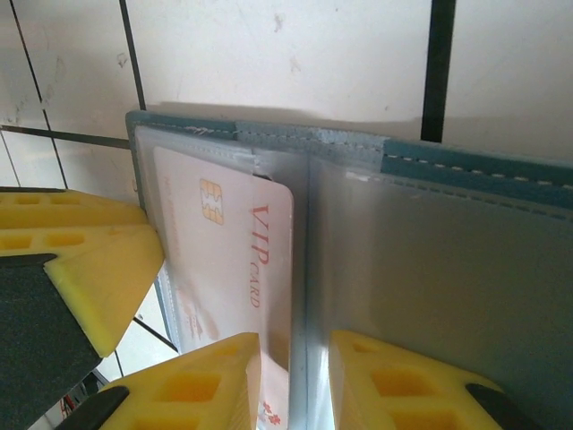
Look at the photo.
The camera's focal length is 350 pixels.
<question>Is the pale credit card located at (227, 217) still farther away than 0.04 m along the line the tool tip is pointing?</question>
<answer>Nope</answer>
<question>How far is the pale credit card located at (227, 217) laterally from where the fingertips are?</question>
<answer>1.8 cm left to line up with the pale credit card located at (227, 217).</answer>
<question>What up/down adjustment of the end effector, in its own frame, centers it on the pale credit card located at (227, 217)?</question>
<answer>The gripper's vertical error to the pale credit card located at (227, 217), expressed in its own frame, is 3.1 cm up.</answer>
